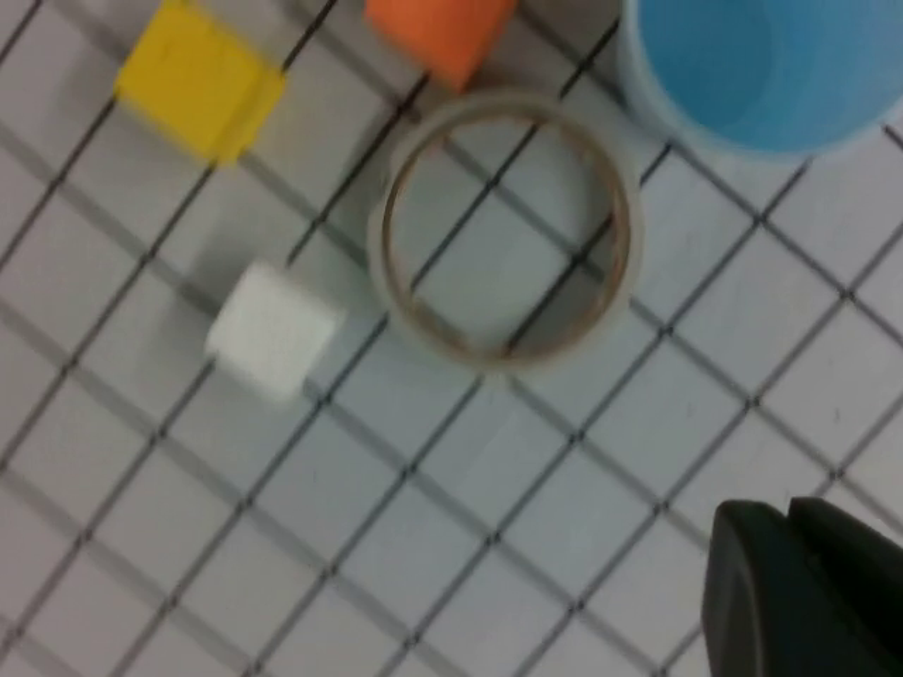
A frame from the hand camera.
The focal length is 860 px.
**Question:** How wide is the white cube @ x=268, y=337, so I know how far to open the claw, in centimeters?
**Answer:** 3.5 centimeters

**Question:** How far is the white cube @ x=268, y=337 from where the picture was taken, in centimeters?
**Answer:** 28.6 centimeters

